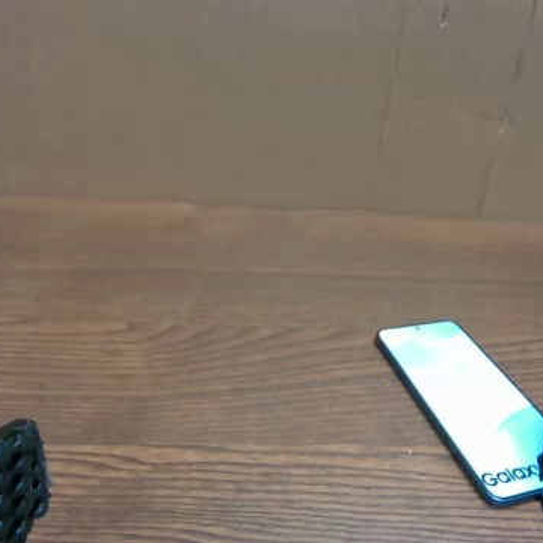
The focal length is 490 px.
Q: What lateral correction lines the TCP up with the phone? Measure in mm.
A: right: 135 mm
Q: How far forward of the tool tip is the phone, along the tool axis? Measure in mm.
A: 172 mm
